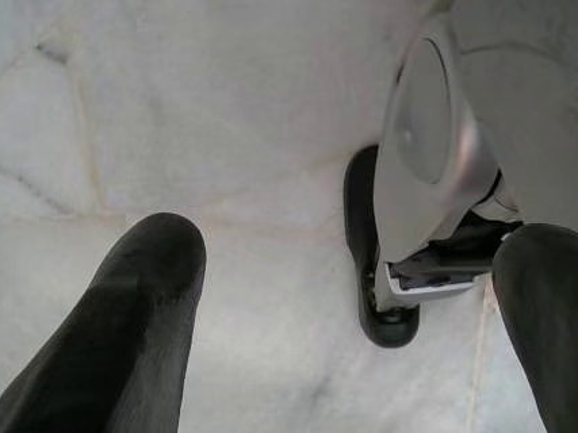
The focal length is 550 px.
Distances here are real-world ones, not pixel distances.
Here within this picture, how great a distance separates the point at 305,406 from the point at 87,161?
1.118 ft

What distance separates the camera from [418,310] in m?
0.55

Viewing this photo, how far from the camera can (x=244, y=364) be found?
0.58 meters

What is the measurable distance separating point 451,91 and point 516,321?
0.420 ft

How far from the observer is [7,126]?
0.56 m

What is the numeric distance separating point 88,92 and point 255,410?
370 mm

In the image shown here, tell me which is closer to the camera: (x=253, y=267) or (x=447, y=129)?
(x=447, y=129)

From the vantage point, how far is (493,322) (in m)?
0.56

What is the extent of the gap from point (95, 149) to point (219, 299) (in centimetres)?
19.6

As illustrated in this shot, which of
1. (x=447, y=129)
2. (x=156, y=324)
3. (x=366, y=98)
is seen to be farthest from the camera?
(x=366, y=98)

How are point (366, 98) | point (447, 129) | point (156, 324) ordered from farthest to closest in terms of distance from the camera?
point (366, 98)
point (447, 129)
point (156, 324)

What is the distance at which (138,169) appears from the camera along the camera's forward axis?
0.56 m

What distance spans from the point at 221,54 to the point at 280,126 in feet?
0.29

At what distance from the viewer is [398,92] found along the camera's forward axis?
27.0 centimetres

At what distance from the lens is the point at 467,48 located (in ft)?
0.58

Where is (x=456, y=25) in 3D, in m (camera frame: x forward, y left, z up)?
(0.187, -0.058, 0.066)

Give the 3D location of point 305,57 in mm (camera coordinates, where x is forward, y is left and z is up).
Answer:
(526, -16, 151)

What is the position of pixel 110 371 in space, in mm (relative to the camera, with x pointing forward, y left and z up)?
(61, 20, -17)

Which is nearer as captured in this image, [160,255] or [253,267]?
[160,255]

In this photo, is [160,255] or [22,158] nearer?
[160,255]

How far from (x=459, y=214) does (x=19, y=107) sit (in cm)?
48.0

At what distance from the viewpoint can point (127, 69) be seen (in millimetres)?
541

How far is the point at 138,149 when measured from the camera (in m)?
0.55
